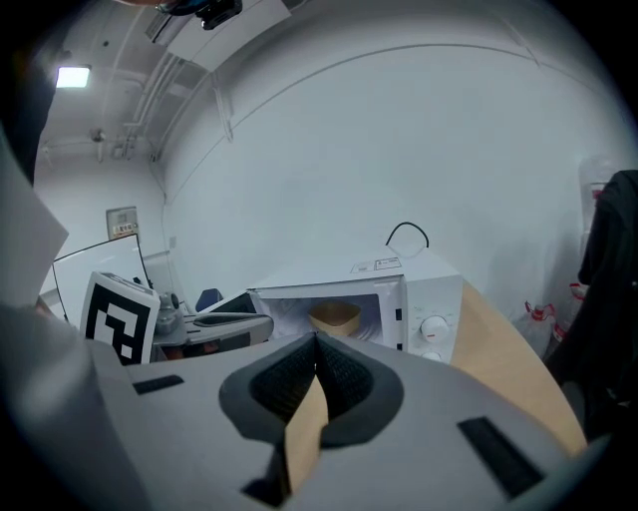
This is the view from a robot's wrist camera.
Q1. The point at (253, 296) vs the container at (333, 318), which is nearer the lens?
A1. the point at (253, 296)

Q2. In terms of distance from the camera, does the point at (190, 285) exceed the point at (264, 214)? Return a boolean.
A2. true

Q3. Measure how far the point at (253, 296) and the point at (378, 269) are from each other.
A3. 0.282 meters

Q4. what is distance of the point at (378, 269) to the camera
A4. 0.252 meters

